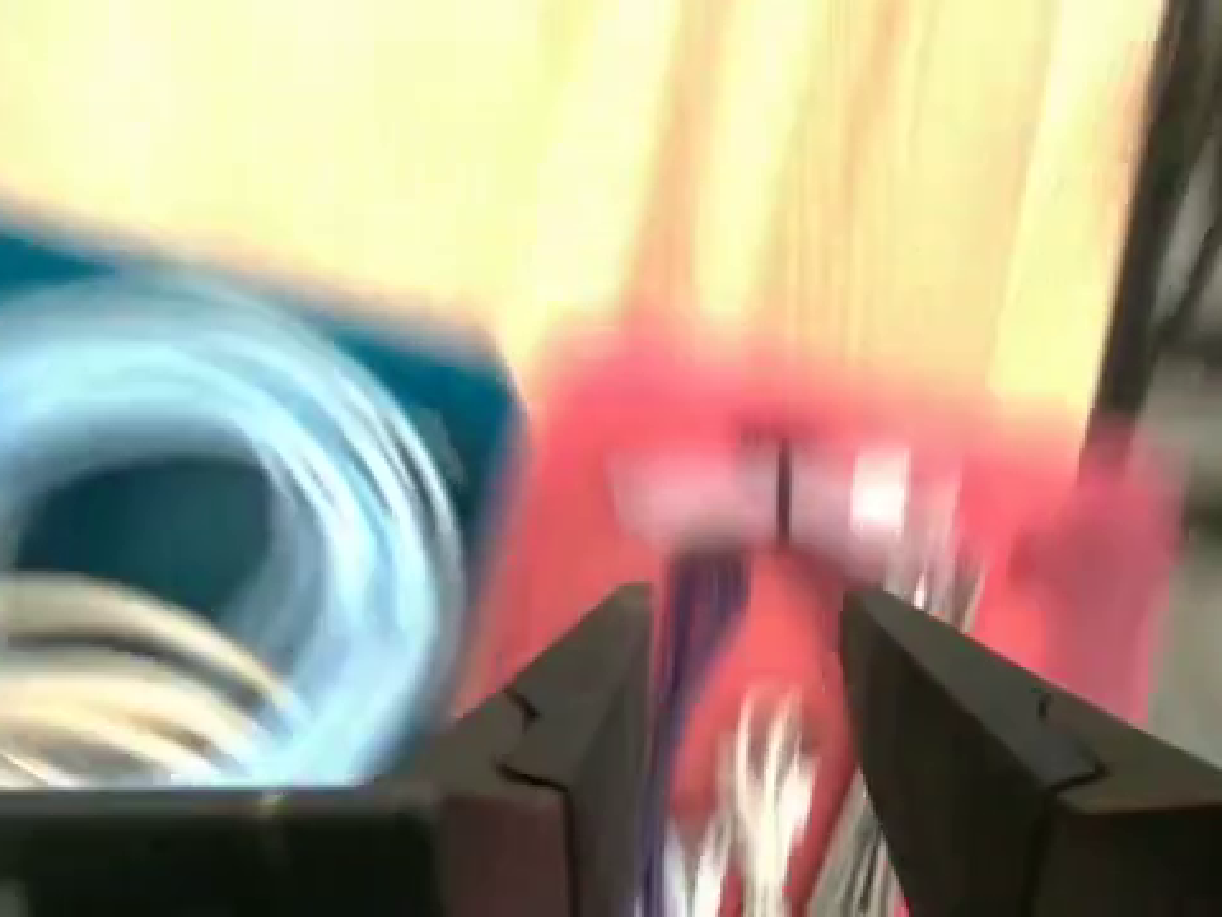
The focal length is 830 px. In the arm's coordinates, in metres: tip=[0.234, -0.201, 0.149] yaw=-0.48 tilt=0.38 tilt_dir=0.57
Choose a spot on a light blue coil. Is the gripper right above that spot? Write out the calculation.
Light blue coil: at (103, 373)
Where the gripper would land: (601, 515)
Gap right in the picture ≈ -0.149 m
Gap up in the picture ≈ 0.044 m
Picture right, in the arm's axes = (cos(yaw), sin(yaw)) = (cos(-0.48), sin(-0.48)) = (0.887, -0.462)
Picture up, in the arm's axes = (-sin(yaw), cos(yaw)) = (0.462, 0.887)
Move = gap right * picture right + gap up * picture up = -0.149 * (0.887, -0.462) + 0.044 * (0.462, 0.887) = (-0.112, 0.108) m
New position = tip + move = (0.234, -0.201) + (-0.112, 0.108) = (0.122, -0.093) m
Distance to move = sqrt((-0.112)^2 + 0.108^2) = 0.156 m
Lined up (within 0.02 m)? 0.156 >= 0.02, so no
